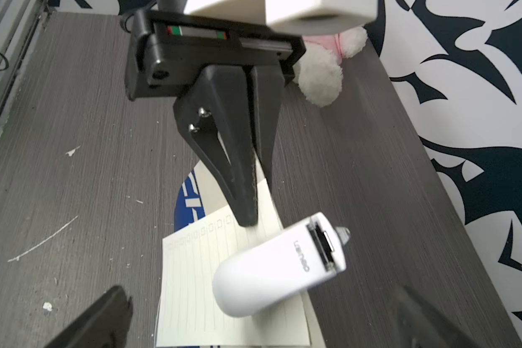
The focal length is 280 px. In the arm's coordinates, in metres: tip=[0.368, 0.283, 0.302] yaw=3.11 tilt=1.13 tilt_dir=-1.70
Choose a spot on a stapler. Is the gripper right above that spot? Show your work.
Stapler: pixel (273, 273)
Where the gripper would land: (266, 306)
Gap right in the image ≈ 0.002 m
Gap up in the image ≈ 0.009 m
Image right, in the arm's axes = (cos(yaw), sin(yaw)) = (cos(3.11), sin(3.11)) = (-1.000, 0.032)
Image up, in the arm's axes = (-sin(yaw), cos(yaw)) = (-0.032, -1.000)
Move = gap right × image right + gap up × image up = 0.002 × (-1.000, 0.032) + 0.009 × (-0.032, -1.000) = (-0.002, -0.009) m
New position = tip + move = (0.368, 0.283) + (-0.002, -0.009) = (0.366, 0.274) m
Distance to move = √((-0.002)² + (-0.009)²) = 0.009 m
Lined up (within 0.02 m)? 0.009 < 0.02, so yes
